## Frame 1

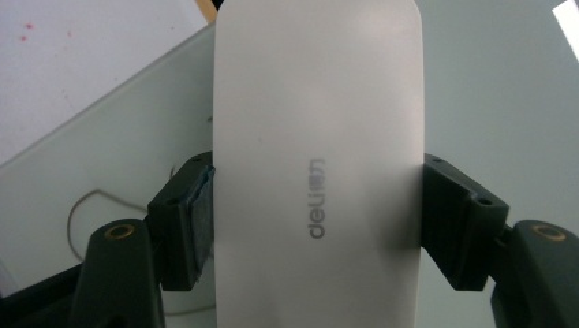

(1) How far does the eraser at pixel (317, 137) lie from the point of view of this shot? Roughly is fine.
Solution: 84 millimetres
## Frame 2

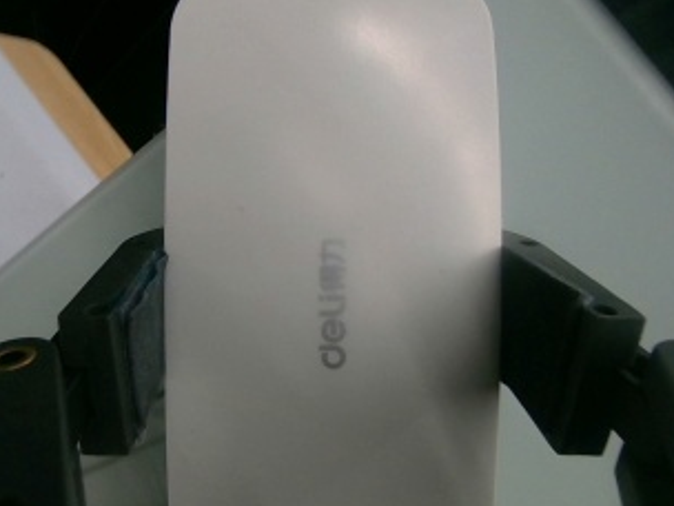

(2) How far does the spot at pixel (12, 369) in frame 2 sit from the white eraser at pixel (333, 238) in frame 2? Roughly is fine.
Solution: 53 millimetres
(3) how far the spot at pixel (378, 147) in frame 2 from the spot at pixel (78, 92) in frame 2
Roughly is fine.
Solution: 493 millimetres
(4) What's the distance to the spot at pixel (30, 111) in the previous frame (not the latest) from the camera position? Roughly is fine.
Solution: 163 millimetres
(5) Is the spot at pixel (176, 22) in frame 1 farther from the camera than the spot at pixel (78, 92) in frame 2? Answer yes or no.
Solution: no
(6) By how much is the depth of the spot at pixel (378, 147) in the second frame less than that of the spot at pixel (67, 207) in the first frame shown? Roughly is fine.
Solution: 32 millimetres
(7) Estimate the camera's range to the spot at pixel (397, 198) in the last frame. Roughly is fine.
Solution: 87 millimetres
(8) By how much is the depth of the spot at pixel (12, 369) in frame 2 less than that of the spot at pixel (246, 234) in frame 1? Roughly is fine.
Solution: 29 millimetres
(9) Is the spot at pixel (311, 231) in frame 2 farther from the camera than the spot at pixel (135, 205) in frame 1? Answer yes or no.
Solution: no
